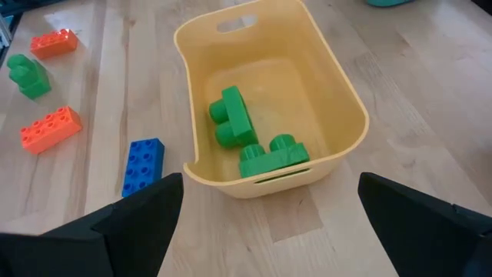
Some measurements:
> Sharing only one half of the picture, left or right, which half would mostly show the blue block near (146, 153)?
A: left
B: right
A
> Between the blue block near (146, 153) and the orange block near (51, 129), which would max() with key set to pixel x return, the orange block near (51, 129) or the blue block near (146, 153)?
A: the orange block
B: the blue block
B
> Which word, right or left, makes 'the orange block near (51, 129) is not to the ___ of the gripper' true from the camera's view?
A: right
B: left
A
